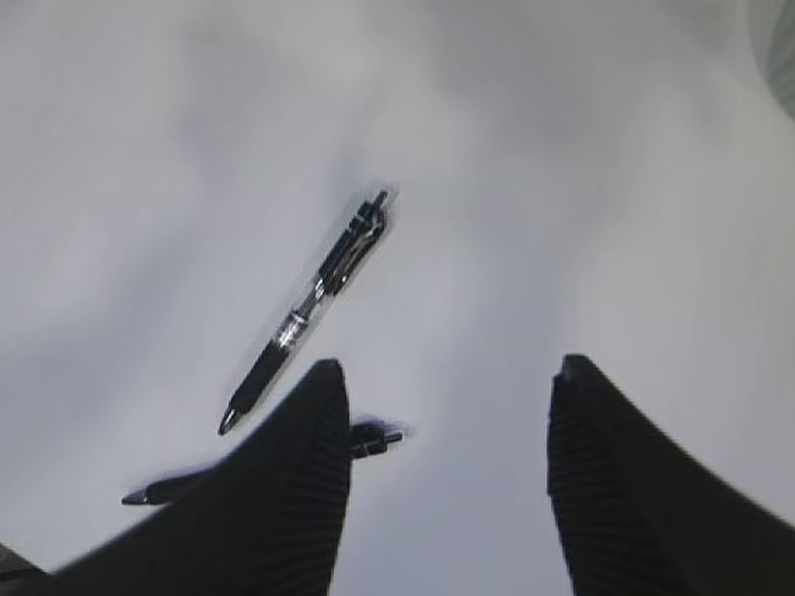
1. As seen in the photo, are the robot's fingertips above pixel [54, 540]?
yes
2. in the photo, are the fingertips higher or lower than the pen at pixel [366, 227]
lower
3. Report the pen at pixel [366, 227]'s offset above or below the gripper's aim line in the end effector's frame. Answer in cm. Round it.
down 6
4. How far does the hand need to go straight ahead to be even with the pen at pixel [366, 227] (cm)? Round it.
20
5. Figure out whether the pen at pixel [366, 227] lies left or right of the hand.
left
